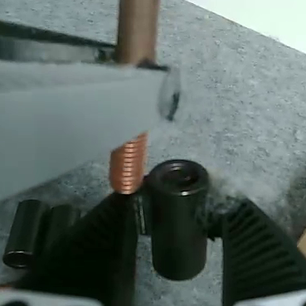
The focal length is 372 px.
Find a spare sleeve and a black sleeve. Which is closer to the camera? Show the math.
Spare sleeve: pixel (26, 232), depth ≈ 20.4 cm
Black sleeve: pixel (176, 218), depth ≈ 10.7 cm
Depths: 10.7 < 20.4
Answer: black sleeve
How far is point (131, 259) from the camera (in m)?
0.097
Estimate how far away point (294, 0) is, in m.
0.457
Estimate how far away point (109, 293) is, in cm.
7.9
